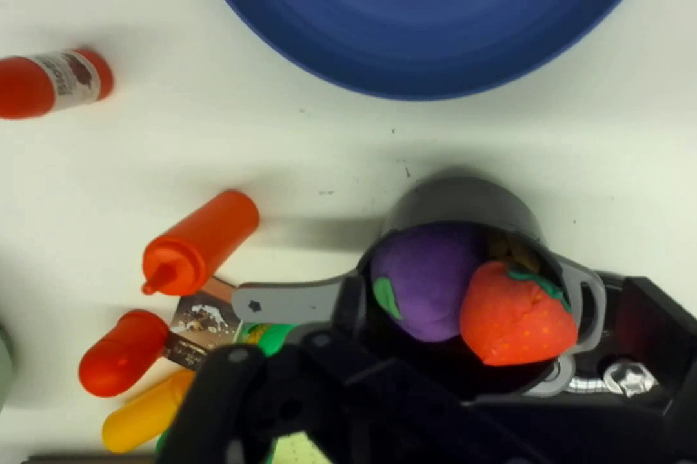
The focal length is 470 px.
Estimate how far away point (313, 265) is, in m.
0.342
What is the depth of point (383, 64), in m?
0.276
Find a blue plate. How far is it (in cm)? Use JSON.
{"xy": [394, 49], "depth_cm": 27.6}
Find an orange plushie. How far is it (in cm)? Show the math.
Location: (517, 327)
Edge pixels: (473, 276), (548, 359)
Size in pixels = sqrt((548 - 473)**2 + (359 - 276)**2) = 112 px
Real size ~ 5.1 cm
Depth = focal length * real size / size in pixels = 470 * 5.1 / 112 = 21.4 cm
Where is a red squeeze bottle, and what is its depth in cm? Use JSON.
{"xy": [185, 255], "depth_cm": 24.7}
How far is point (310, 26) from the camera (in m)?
0.273
